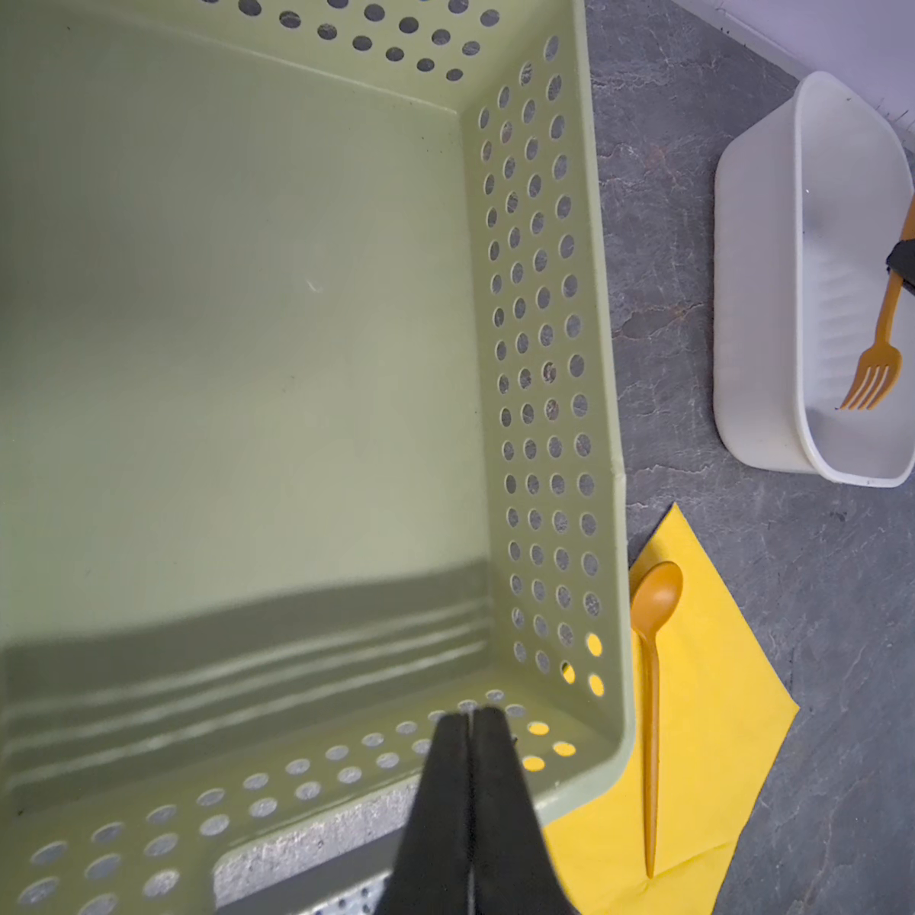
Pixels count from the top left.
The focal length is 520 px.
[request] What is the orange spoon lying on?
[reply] A yellow napkin or cloth
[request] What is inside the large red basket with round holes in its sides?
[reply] The basket is green, and it looks empty.
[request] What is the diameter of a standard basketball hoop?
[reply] 18 inches (about 46 cm)
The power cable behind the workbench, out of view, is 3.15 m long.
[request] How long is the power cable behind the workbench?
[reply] The power cable behind the workbench is 3.15 m long.
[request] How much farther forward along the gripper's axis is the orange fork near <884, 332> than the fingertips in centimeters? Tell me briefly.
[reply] Around 27.8 centimetres forward.
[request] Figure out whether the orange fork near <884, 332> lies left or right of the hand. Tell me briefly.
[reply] My answer: right.
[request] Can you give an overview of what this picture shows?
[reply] A large basket with perforated sides fills much of the view, resting on a dark grey, stone-like surface. To its right are a white container, a fork, a spoon and a piece of yellow material. Dark gripper tips reach in from the bottom edge.
